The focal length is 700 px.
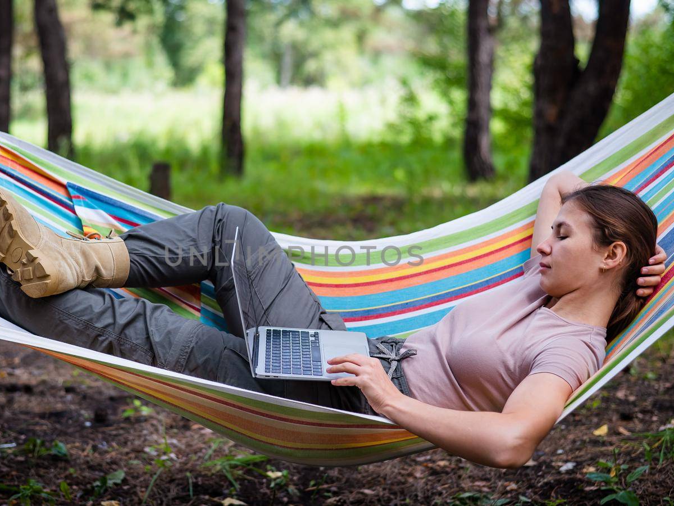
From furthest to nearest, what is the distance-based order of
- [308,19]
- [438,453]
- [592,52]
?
[308,19]
[592,52]
[438,453]

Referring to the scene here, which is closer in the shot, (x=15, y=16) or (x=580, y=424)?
(x=580, y=424)

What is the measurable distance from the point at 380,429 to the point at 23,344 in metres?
0.73

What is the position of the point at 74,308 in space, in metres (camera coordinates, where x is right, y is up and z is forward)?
(-0.60, -0.13, 1.56)

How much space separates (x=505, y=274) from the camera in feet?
6.64

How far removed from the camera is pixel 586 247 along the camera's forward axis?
1546 millimetres

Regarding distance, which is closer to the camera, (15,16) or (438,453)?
(438,453)

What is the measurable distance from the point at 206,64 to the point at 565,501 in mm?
19149

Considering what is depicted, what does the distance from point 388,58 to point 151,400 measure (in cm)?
2413

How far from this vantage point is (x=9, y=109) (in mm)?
5417

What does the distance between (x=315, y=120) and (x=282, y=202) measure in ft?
17.3

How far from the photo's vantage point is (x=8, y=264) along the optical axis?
1.53m

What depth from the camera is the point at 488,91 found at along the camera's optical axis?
681 centimetres

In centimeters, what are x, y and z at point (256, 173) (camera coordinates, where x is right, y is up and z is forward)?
(-87, 86, 754)

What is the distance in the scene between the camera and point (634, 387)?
2487mm

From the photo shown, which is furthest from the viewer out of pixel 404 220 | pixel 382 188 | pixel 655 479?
pixel 382 188

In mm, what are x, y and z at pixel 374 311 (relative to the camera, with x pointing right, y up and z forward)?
(107, -169, 2025)

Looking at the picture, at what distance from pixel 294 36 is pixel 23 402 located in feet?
68.4

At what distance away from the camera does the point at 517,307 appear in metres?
1.62

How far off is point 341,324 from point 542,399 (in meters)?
0.65

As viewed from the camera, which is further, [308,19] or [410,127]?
[308,19]

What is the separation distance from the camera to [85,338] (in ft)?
5.11

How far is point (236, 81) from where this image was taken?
6702 millimetres
